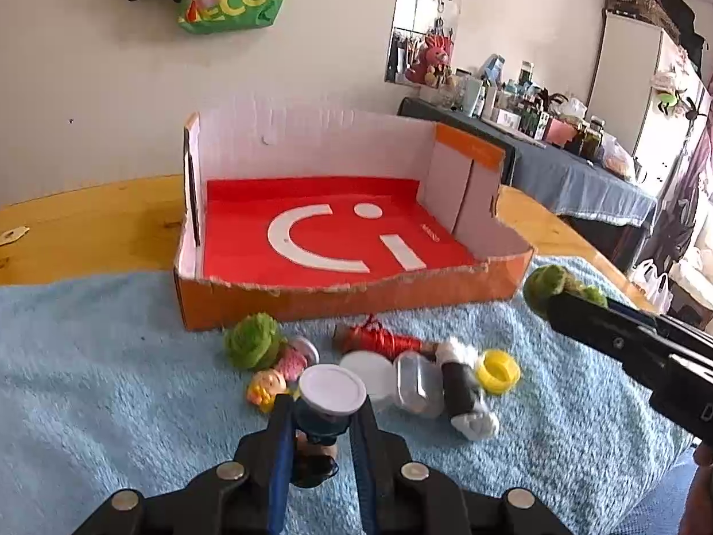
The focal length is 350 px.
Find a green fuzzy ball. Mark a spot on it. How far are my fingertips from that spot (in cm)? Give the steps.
Where the fingertips would meet: at (321, 407), depth ≈ 13.1 cm
Green fuzzy ball: at (255, 339), depth ≈ 19.4 cm
Forward = object depth - fingertip depth = 19.4 - 13.1 = 6.3 cm
Right of the fingertips ≈ -3.7 cm
Down from the fingertips ≈ -2.1 cm
Straight-line distance = √(forward² + right² + down²) = √(6.3² + (-3.7)² + (-2.1)²) = 7.6 cm
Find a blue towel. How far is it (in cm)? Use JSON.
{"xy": [91, 376], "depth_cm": 18.8}
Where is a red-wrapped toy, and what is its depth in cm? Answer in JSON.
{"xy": [381, 342], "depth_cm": 21.8}
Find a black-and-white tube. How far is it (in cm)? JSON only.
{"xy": [461, 393], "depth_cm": 18.0}
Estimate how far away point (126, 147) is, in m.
1.079
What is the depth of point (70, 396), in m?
0.174
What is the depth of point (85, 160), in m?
1.046
